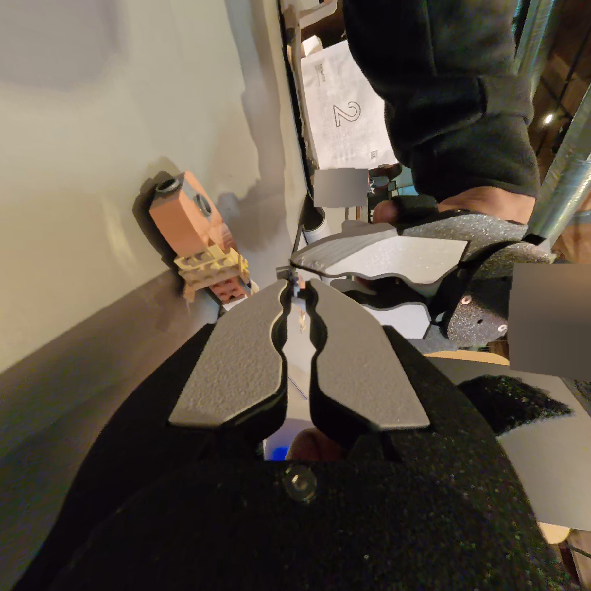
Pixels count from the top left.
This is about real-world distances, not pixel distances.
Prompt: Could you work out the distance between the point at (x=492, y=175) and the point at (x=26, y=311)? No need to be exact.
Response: Approximately 26 centimetres

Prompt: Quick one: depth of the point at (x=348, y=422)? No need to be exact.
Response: Approximately 7 centimetres

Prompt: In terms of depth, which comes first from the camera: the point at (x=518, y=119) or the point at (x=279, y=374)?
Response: The point at (x=279, y=374)

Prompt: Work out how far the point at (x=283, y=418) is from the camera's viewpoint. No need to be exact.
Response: Approximately 8 centimetres

